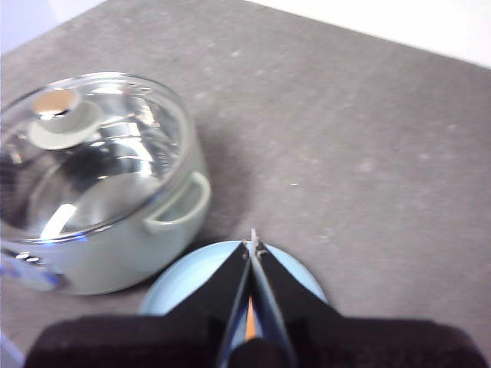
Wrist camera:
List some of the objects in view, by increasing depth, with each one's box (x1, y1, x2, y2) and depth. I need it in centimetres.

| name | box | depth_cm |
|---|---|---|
| light blue plate | [139, 241, 328, 315] | 40.0 |
| glass pot lid | [0, 73, 195, 242] | 46.2 |
| gray pot | [0, 73, 211, 294] | 48.2 |

